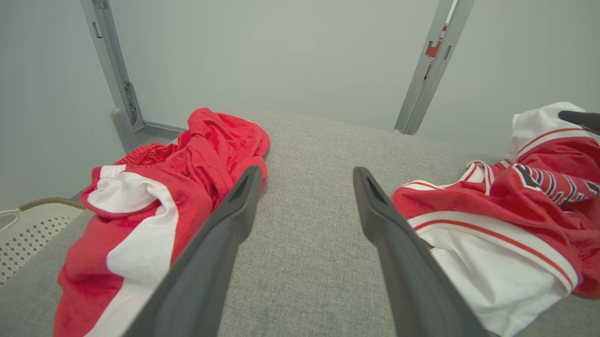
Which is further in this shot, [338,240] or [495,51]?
[495,51]

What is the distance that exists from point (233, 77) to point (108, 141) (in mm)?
402

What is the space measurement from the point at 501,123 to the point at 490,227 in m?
0.658

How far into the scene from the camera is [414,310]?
0.053m

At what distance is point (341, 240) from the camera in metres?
0.213

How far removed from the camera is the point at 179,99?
838 mm

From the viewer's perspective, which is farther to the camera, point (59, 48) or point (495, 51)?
point (495, 51)

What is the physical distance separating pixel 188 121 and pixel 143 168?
0.098 m

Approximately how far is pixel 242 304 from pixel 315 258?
0.067 metres

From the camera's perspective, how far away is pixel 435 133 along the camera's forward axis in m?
0.704

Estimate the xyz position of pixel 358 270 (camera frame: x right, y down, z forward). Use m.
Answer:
(0.051, 0.093, 0.192)

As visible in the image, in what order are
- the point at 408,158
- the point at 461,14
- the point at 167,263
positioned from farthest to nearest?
the point at 461,14 > the point at 408,158 > the point at 167,263

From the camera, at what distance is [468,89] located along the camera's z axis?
617mm

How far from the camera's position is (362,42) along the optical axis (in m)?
0.616

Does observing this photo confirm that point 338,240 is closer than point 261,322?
No

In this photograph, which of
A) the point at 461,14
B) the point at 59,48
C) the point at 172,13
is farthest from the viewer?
the point at 172,13

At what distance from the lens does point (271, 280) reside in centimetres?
18.1

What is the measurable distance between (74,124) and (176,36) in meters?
0.390

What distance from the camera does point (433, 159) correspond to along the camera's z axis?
347mm

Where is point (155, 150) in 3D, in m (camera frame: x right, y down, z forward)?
(-0.175, -0.012, 0.277)

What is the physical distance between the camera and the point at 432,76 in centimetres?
62.1

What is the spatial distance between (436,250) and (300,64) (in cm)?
61.9

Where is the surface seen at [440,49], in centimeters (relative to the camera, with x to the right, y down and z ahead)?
(37.0, -29.1, 58.4)
